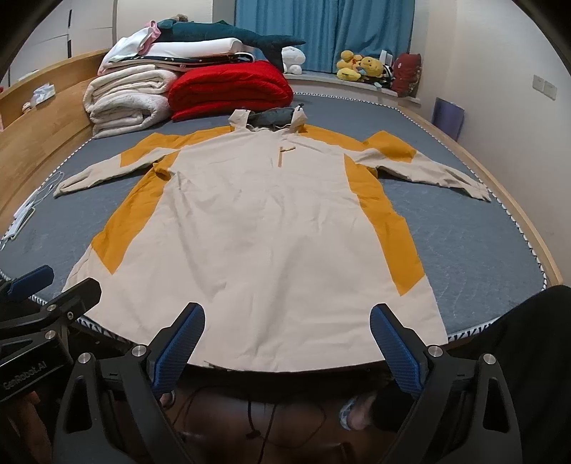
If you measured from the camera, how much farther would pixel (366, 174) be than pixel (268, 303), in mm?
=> Taking pixel (268, 303) as the reference, pixel (366, 174) is farther away by 233 mm.
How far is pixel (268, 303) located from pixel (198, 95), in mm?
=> Pixel (268, 303) and pixel (198, 95) are 977 mm apart.
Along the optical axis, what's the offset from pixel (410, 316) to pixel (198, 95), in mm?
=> With pixel (410, 316) set to zero depth, pixel (198, 95) sits at 509 mm.
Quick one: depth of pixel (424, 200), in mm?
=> The distance from the camera to pixel (424, 200) is 472 mm.
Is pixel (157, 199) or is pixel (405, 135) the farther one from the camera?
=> In this photo, of pixel (157, 199) and pixel (405, 135), the more distant one is pixel (405, 135).
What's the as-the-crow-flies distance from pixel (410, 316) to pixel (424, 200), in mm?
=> A straight line from pixel (410, 316) to pixel (424, 200) would be 342 mm long.
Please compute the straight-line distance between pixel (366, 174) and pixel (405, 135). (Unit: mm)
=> Going straight from pixel (366, 174) to pixel (405, 135) covers 572 mm.
